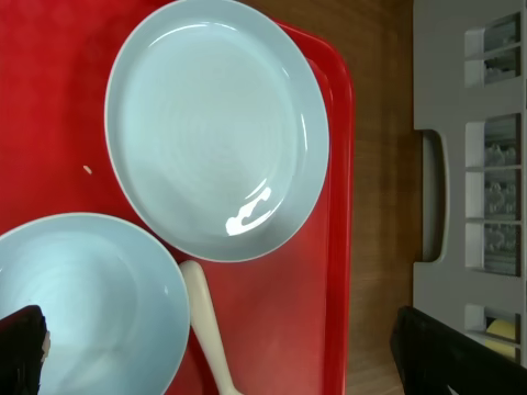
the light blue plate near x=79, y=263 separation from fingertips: 5.8 inches
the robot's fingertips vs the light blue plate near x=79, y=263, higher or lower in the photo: lower
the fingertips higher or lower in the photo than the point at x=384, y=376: higher
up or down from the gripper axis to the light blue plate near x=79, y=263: down
